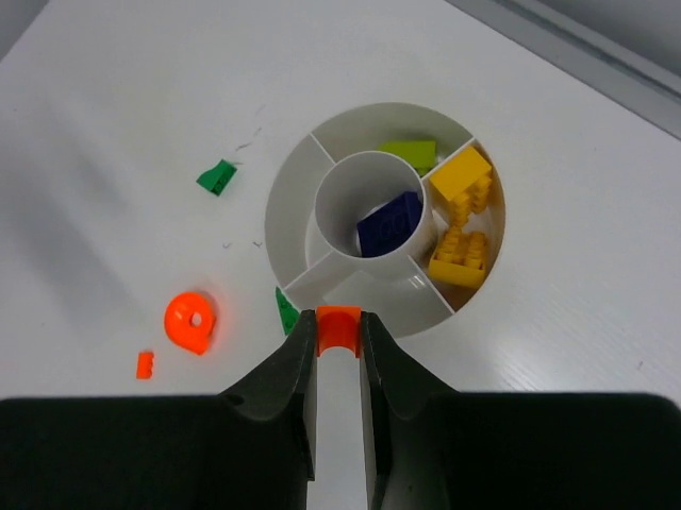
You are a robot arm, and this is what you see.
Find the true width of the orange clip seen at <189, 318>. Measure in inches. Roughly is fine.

roughly 2 inches

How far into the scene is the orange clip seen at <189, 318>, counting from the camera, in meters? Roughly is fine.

Roughly 0.37 meters.

